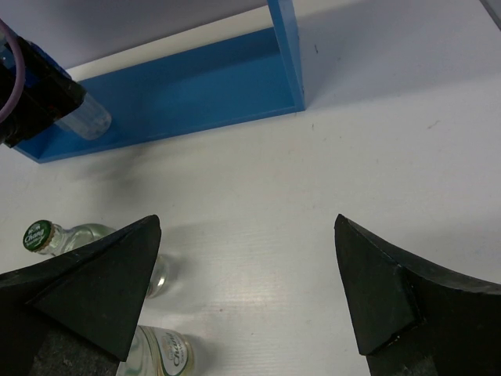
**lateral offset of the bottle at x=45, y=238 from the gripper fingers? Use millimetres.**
left by 171

